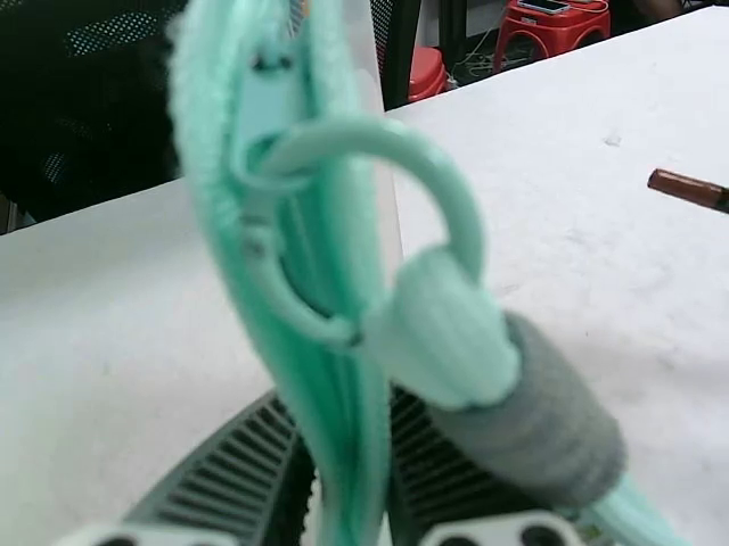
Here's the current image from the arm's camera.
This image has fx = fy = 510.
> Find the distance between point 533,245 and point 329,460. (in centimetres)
It comes to 26.6 centimetres.
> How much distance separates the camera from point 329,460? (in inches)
Its depth is about 3.9 inches.
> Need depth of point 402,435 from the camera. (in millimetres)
Maybe 98 millimetres.
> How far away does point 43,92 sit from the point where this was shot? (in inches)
It's roughly 17.4 inches from the lens.
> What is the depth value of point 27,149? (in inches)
Around 19.1 inches.
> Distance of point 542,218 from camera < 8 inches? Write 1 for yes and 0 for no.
0
